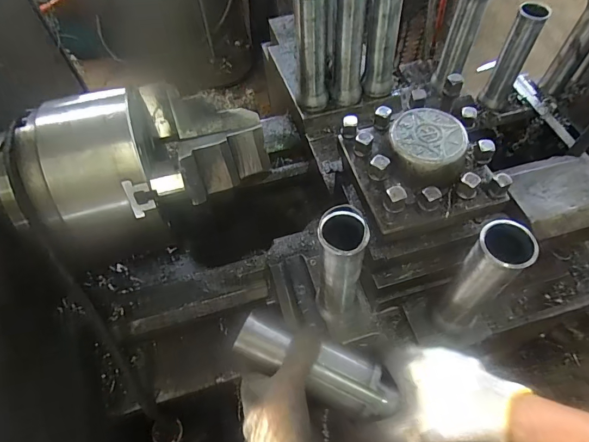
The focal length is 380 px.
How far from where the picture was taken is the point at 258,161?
1.689ft

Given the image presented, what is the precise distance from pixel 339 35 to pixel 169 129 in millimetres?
292

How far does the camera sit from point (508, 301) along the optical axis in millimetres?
520

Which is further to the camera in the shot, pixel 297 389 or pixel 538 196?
pixel 538 196

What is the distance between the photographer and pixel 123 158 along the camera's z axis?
42.3 cm

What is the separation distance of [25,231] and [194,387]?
0.32 m

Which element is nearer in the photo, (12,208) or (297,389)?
(297,389)

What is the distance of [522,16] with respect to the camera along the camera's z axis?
2.084 feet

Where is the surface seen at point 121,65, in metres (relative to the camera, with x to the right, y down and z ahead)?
(-1.008, -0.900, 2.329)

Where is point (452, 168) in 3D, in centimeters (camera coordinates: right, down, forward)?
(16.6, -5.5, 40.0)

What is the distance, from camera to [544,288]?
0.53 m

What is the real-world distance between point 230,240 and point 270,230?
8.1 cm

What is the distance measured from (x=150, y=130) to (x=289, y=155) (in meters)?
0.27

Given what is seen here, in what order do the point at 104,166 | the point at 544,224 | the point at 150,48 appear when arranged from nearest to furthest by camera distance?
1. the point at 104,166
2. the point at 544,224
3. the point at 150,48

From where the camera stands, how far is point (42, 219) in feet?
1.41

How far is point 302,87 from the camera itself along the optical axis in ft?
2.13

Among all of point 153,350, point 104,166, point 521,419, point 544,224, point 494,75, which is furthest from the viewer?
point 494,75

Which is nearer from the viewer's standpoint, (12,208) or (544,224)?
(12,208)

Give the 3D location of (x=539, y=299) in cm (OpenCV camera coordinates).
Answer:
(34.6, 11.1, 52.5)

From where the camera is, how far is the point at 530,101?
0.76 m

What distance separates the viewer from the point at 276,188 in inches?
29.71

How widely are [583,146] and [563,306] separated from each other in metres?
0.29

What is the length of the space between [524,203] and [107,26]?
2401 mm
